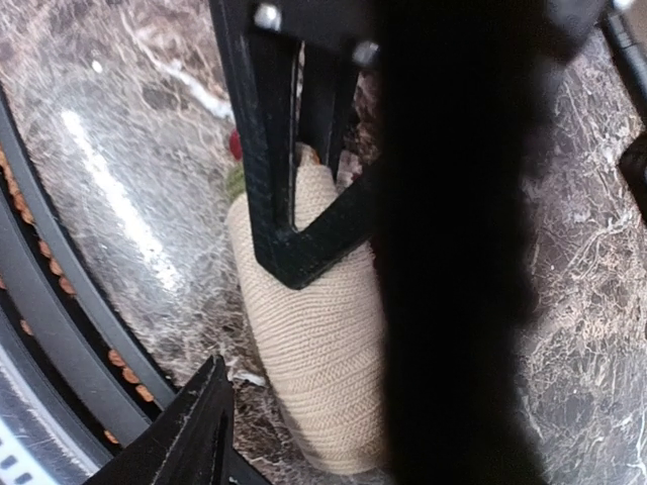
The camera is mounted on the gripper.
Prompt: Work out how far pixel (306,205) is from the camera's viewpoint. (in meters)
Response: ~0.090 m

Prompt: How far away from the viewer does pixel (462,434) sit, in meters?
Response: ~0.046 m

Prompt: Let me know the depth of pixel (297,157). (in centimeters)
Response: ~9.3 cm

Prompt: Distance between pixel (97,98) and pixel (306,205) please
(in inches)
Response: ~3.6 in

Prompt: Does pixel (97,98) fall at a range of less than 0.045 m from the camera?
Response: Nope

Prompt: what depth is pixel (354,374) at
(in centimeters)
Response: ~8.5 cm

